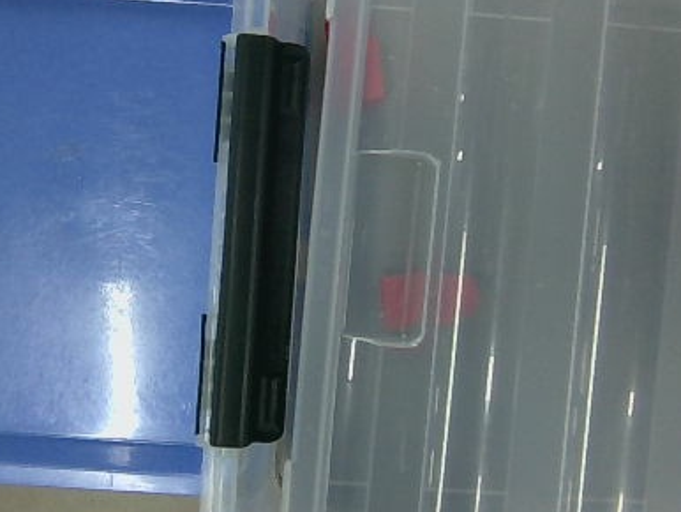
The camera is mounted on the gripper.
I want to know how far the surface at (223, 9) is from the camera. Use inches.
20.5
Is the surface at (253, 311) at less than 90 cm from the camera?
Yes.
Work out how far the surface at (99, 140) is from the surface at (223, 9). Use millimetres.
116
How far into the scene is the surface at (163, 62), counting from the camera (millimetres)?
520
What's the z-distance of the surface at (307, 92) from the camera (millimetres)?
363
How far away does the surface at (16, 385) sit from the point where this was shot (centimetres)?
52.5
